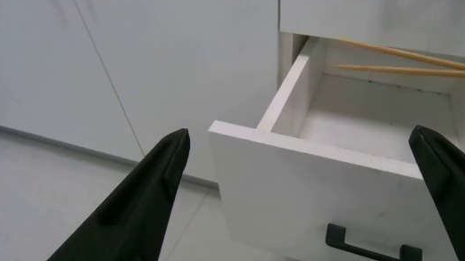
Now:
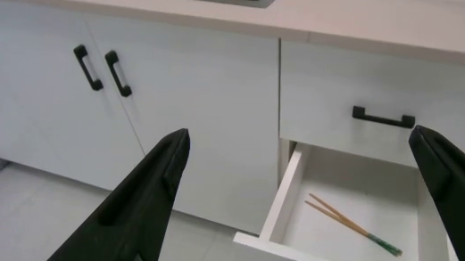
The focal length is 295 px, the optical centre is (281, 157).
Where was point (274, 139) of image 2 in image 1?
[273, 35]
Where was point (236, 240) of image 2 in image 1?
[212, 129]
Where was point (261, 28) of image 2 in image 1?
out of view
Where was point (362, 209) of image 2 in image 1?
[387, 142]
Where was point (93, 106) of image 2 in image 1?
[43, 14]
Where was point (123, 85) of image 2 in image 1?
out of view
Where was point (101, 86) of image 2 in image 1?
out of view
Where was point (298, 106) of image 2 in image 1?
out of view
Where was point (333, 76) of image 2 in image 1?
out of view
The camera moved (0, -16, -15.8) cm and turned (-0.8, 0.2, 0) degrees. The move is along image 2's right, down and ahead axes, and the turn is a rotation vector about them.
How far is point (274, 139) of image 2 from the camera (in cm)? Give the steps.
In image 1: (273, 35)
Lens distortion: small
Corrected for the turn = (273, 35) rotated by (0.8, -0.2, 0) degrees = (272, 30)
Shift in y = 30 - 139 = -109 px
Pixels from centre = 30 - 157 = -127 px
Depth = (focal length * move down - pixels from centre * move ahead) / shift = (295 * (-16) - (-127) * (-15.8)) / (-109) = (-4720 - 2006.6) / (-109) = -6726.6 / (-109) = 61.7 cm
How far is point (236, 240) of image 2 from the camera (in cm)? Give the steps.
In image 1: (212, 129)
Lens distortion: small
Corrected for the turn = (212, 129) rotated by (0.8, -0.2, 0) degrees = (211, 125)
Shift in y = 125 - 240 = -115 px
Pixels from centre = 125 - 157 = -32 px
Depth = (focal length * move down - pixels from centre * move ahead) / shift = (295 * (-16) - (-32) * (-15.8)) / (-115) = (-4720 - 505.6) / (-115) = -5225.6 / (-115) = 45.4 cm
